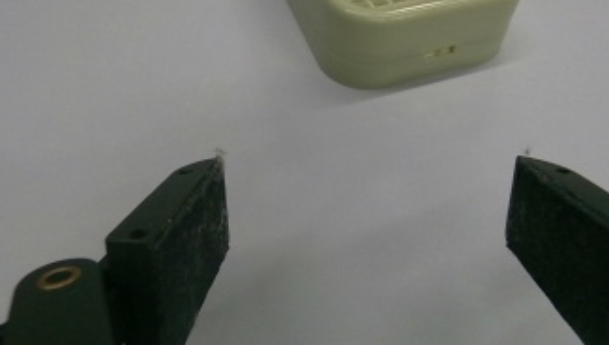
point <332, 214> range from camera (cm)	13.5
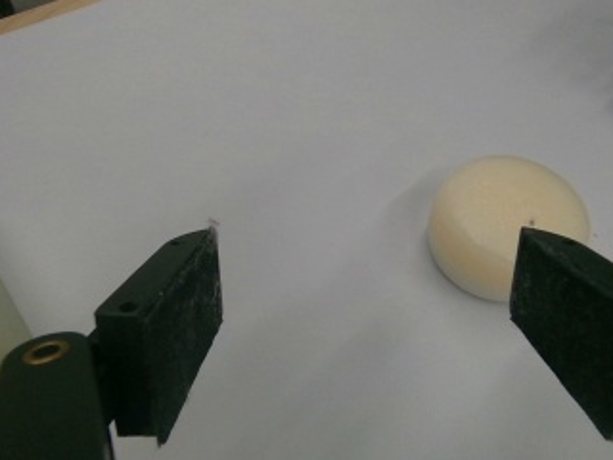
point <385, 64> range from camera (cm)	29.4
